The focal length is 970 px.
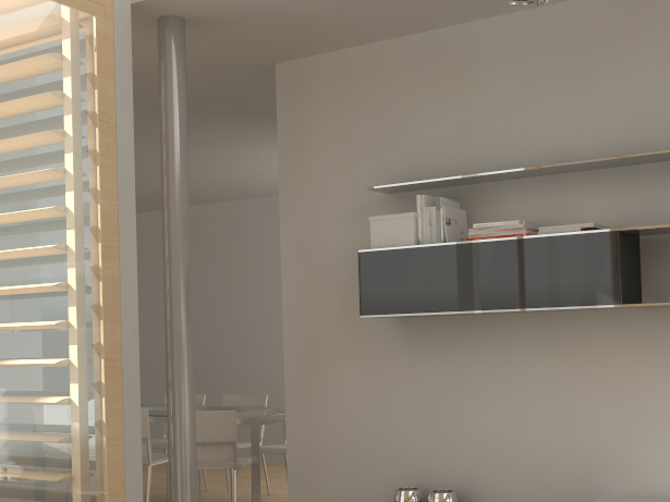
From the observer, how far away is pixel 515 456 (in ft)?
14.0

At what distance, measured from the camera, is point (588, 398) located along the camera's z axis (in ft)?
13.5

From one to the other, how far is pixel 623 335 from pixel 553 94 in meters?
1.10

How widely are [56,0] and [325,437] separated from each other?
7.82 feet

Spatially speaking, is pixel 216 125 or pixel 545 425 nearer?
pixel 545 425

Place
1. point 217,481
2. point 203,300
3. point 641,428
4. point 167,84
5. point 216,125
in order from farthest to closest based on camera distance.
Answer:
point 203,300
point 217,481
point 216,125
point 167,84
point 641,428

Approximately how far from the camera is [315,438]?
191 inches

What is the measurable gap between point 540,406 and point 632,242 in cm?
83

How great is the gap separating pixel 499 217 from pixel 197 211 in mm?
6363

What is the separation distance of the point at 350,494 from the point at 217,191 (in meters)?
5.14

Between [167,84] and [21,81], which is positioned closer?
[21,81]

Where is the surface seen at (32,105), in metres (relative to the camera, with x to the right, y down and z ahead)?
(-1.13, -0.54, 3.68)

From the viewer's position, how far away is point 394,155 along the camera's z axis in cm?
470

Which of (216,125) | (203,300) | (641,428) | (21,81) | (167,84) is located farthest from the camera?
(203,300)

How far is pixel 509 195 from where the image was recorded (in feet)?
14.3

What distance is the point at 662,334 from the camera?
3955 millimetres

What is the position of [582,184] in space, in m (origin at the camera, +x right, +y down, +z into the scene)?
(1.07, -0.29, 4.18)

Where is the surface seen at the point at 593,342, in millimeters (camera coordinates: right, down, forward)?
(1108, 392, 4112)

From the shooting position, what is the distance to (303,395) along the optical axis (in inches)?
193

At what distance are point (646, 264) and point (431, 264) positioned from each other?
90 centimetres

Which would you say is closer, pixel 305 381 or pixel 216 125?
pixel 305 381

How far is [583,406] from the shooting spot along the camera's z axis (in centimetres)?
412

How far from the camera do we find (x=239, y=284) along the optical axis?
32.8 ft
